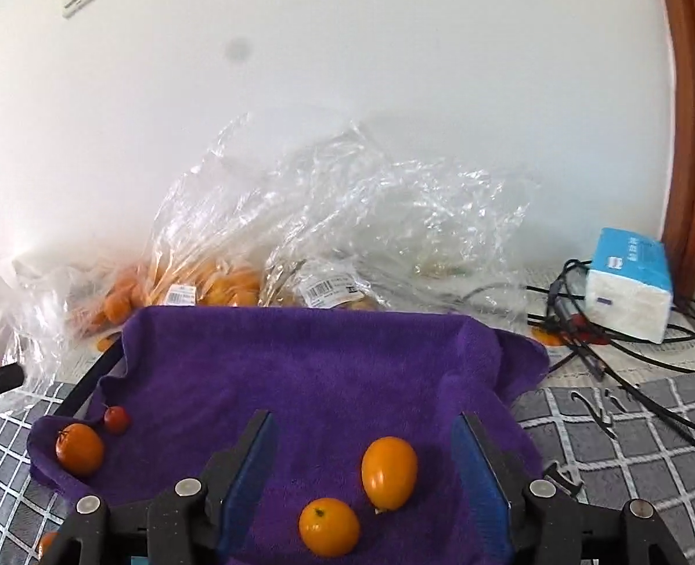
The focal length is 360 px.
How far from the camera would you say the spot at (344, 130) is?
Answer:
approximately 373 millimetres
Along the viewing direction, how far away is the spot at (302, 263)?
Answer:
approximately 355 millimetres
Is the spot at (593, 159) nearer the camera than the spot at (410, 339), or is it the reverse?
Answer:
the spot at (410, 339)
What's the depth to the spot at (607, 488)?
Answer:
approximately 143 millimetres
